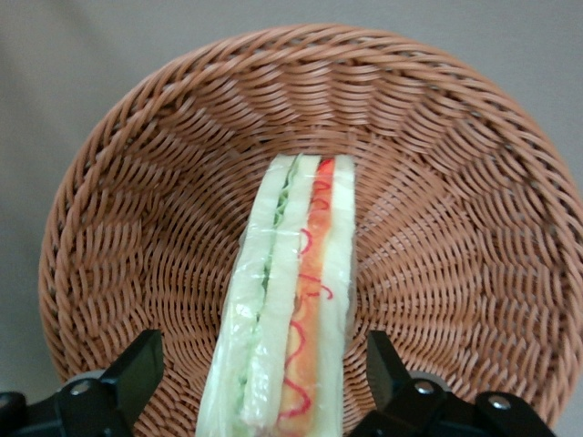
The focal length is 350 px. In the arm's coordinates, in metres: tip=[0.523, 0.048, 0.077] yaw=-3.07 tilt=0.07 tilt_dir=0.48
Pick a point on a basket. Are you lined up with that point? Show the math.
Basket: pixel (138, 208)
Going straight down, the gripper lands at: (267, 336)
Offset right in the picture ≈ -0.085 m
Offset up in the picture ≈ 0.051 m
Picture right, in the arm's axes = (cos(yaw), sin(yaw)) = (cos(-3.07), sin(-3.07)) = (-0.997, -0.072)
Picture up, in the arm's axes = (-sin(yaw), cos(yaw)) = (0.072, -0.997)
Move = offset right × picture right + offset up × picture up = -0.085 × (-0.997, -0.072) + 0.051 × (0.072, -0.997) = (0.088, -0.045) m
Goal = tip + move = (0.523, 0.048) + (0.088, -0.045) = (0.611, 0.003) m
Length of the move = √(0.088² + (-0.045)²) = 0.099 m
Lined up (within 0.02 m)? 0.099 ≥ 0.02, so no
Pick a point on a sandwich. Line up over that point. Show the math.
Sandwich: pixel (291, 300)
Going straight down, the gripper lands at: (267, 336)
Offset right in the picture ≈ 0.012 m
Offset up in the picture ≈ 0.024 m
Picture right, in the arm's axes = (cos(yaw), sin(yaw)) = (cos(-3.07), sin(-3.07)) = (-0.997, -0.072)
Picture up, in the arm's axes = (-sin(yaw), cos(yaw)) = (0.072, -0.997)
Move = offset right × picture right + offset up × picture up = 0.012 × (-0.997, -0.072) + 0.024 × (0.072, -0.997) = (-0.010, -0.025) m
Goal = tip + move = (0.523, 0.048) + (-0.010, -0.025) = (0.513, 0.023) m
Length of the move = √((-0.010)² + (-0.025)²) = 0.027 m
Lined up already (within 0.02 m)? 0.027 ≥ 0.02, so no
